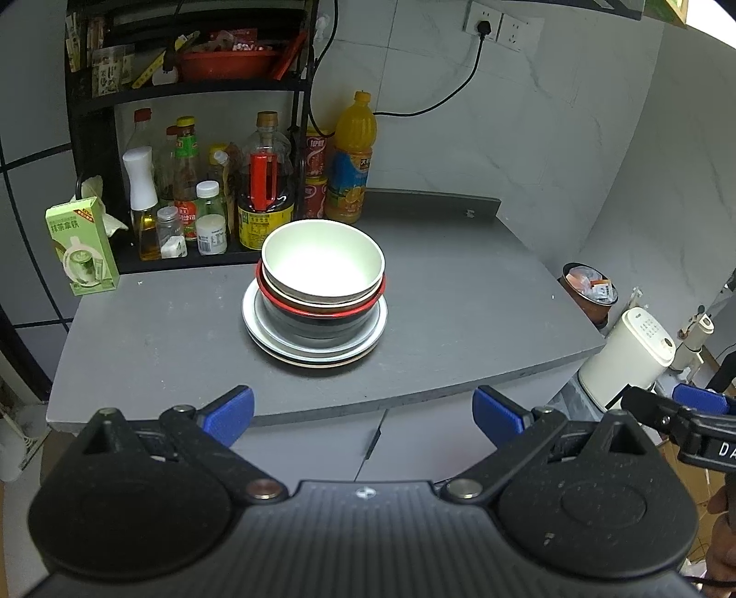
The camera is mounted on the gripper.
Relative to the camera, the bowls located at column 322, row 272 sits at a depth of 0.451 metres.
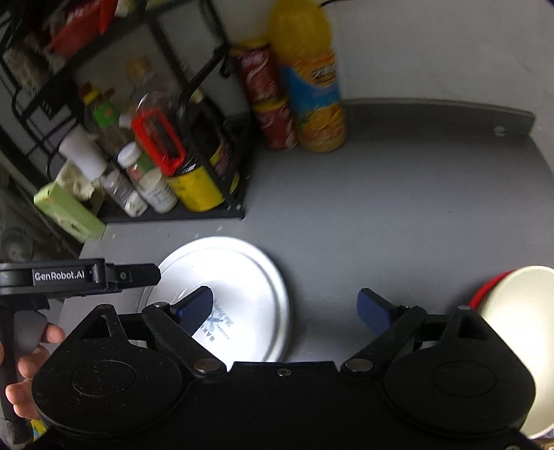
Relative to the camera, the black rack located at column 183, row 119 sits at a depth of 0.237 metres.
